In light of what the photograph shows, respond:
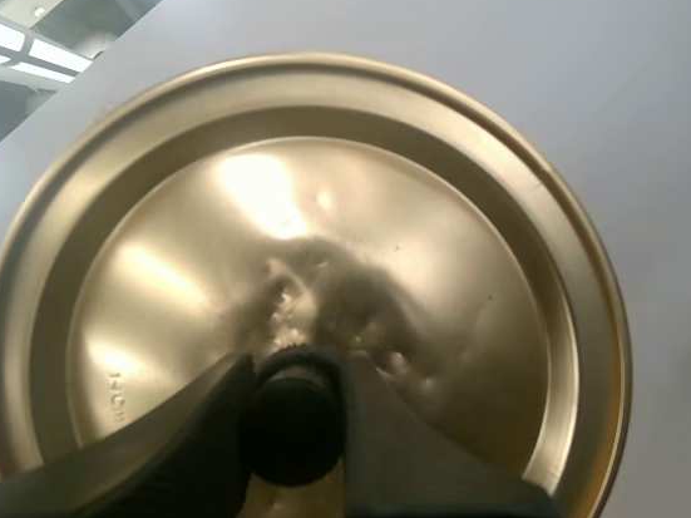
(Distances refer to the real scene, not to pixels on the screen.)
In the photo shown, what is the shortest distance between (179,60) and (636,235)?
1.382 feet

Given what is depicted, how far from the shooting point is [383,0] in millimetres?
383

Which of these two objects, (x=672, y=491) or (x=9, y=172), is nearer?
(x=9, y=172)

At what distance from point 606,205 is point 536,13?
172mm

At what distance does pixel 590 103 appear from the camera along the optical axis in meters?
0.401

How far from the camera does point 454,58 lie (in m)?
0.393

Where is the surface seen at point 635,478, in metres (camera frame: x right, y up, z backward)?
(0.308, -0.233, -0.506)

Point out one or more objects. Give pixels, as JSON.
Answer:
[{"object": "gold lid", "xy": [383, 211]}]

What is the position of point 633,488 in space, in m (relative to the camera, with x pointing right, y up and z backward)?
(0.308, -0.246, -0.510)

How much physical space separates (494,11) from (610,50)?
102 mm

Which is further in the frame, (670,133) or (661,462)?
(661,462)

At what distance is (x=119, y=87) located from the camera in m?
0.395

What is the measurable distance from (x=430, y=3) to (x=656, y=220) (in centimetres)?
27.5

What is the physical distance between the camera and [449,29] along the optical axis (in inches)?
15.32

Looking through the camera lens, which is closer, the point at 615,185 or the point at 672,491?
the point at 615,185

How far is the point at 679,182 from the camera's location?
0.424 m

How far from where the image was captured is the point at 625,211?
0.426m

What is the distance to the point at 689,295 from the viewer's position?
45.6 centimetres
